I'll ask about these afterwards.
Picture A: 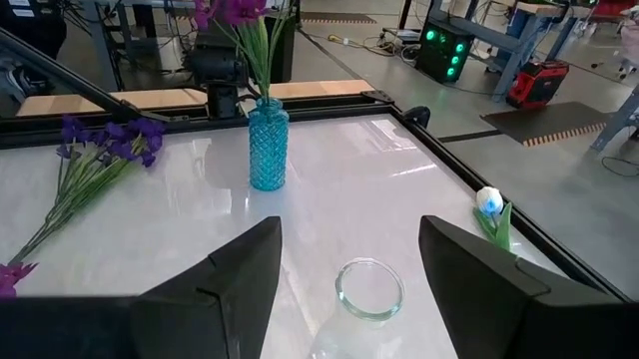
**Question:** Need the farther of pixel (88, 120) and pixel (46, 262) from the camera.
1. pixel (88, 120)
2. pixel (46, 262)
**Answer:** 1

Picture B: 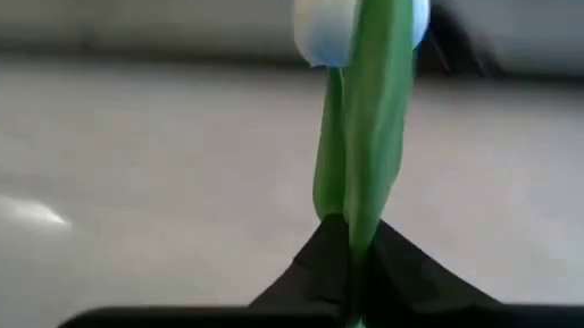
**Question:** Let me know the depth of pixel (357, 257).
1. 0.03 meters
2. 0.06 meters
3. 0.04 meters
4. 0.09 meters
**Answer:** 4

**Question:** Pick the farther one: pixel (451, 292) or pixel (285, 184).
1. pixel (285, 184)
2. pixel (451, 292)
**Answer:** 1

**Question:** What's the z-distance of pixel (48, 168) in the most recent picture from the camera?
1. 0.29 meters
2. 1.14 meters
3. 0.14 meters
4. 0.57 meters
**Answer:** 1

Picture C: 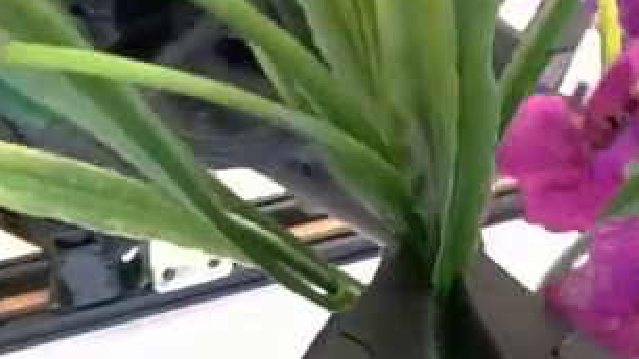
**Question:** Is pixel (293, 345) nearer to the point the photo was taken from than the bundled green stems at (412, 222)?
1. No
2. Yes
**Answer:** 1

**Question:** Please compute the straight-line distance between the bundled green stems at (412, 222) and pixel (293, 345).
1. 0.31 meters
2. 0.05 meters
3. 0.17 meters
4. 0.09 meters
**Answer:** 1

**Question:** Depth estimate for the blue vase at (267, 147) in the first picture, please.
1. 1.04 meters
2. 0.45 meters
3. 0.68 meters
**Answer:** 2

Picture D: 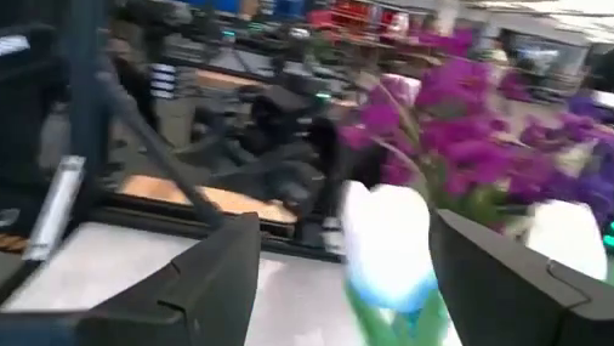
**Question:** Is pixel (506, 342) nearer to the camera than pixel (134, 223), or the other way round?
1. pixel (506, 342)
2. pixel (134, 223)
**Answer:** 1

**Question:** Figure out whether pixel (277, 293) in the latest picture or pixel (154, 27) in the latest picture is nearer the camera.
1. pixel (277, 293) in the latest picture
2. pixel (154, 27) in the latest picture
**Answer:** 1

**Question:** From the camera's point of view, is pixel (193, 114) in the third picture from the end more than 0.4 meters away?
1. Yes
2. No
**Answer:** 2

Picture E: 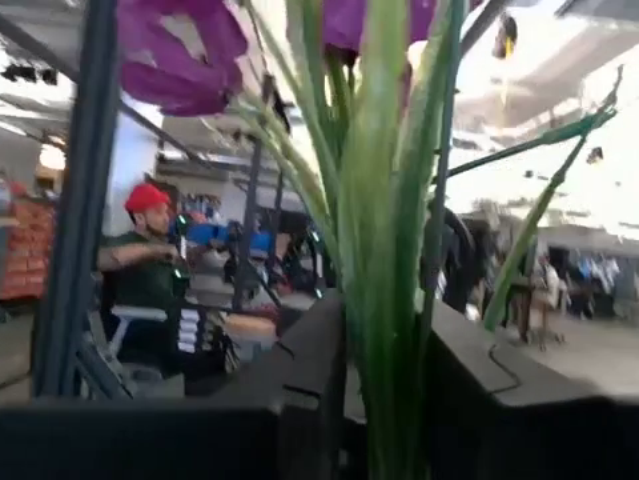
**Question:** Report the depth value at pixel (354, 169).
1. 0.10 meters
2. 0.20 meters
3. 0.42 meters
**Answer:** 1

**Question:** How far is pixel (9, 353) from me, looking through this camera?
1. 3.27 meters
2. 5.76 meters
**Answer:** 1

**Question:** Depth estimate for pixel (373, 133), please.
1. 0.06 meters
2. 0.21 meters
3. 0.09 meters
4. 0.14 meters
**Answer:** 3

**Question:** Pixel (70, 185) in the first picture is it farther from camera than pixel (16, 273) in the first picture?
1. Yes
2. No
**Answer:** 1

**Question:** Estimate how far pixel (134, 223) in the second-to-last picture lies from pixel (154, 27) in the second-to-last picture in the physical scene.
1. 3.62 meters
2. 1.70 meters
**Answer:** 2

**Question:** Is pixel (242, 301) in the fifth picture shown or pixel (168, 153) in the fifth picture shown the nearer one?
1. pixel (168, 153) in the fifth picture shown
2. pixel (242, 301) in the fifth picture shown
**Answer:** 2

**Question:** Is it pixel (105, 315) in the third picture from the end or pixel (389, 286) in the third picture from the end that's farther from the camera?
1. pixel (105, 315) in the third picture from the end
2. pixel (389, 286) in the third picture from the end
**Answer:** 1

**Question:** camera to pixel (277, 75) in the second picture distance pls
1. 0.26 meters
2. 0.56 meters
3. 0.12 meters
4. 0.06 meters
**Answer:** 1

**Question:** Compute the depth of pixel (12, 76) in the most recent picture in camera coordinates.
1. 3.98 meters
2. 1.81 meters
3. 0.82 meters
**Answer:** 1

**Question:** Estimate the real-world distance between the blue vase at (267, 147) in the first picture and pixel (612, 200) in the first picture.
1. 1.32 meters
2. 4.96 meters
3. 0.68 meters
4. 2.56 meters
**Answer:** 4

